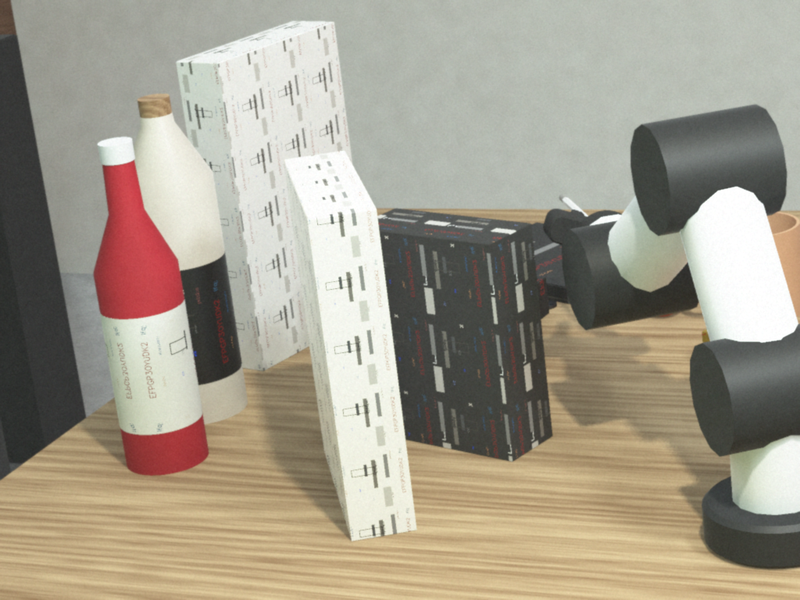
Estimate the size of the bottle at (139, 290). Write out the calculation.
Physical span ≈ 30.6 cm
Edges: (114, 138), (170, 474)
Span in the image = √((170 − 114)² + (474 − 138)²) = 341 px
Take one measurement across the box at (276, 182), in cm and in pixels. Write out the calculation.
Physical span ≈ 32.7 cm
Edges: (253, 35), (302, 349)
Span in the image = √((302 − 253)² + (349 − 35)²) = 318 px
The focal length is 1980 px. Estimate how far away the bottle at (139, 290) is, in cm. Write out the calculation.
Depth = focal length × physical span ÷ span in the image = 1980 × 30.6 ÷ 341 = 177.7 cm
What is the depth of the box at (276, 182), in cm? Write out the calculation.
Depth = focal length × physical span ÷ span in the image = 1980 × 32.7 ÷ 318 = 203.6 cm
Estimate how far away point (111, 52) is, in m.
5.02
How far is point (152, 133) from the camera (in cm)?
183.1
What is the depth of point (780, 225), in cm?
201.3
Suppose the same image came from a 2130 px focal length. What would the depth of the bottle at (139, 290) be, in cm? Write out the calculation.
Depth = focal length × physical span ÷ span in the image = 2130 × 30.6 ÷ 341 = 191.1 cm
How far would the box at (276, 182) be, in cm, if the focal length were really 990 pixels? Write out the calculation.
Depth = focal length × physical span ÷ span in the image = 990 × 32.7 ÷ 318 = 101.8 cm
